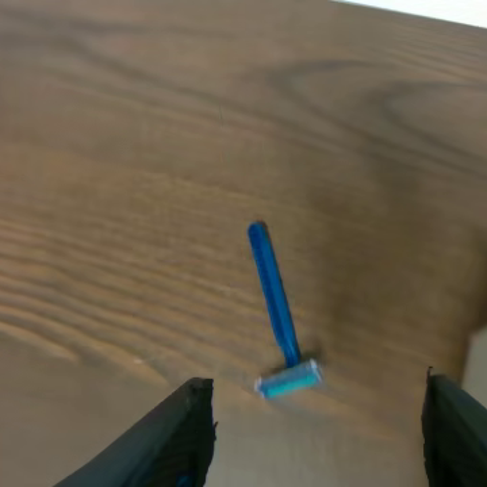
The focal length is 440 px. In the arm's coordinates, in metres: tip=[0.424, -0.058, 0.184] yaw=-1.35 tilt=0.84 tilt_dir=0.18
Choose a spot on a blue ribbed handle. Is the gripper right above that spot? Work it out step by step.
Blue ribbed handle: pixel (259, 236)
Going straight down, the gripper lands at: (294, 414)
Gap right in the picture ~ -0.027 m
Gap up in the picture ~ 0.118 m
Picture right, in the arm's axes = (cos(yaw), sin(yaw)) = (cos(-1.35), sin(-1.35)) = (0.219, -0.976)
Picture up, in the arm's axes = (-sin(yaw), cos(yaw)) = (0.976, 0.219)
Move = gap right * picture right + gap up * picture up = -0.027 * (0.219, -0.976) + 0.118 * (0.976, 0.219) = (0.109, 0.052) m
Goal = tip + move = (0.424, -0.058) + (0.109, 0.052) = (0.533, -0.006) m
Distance to move = sqrt(0.109**2 + 0.052**2) = 0.121 m
Lined up (within 0.02 m)? 0.121 >= 0.02, so no
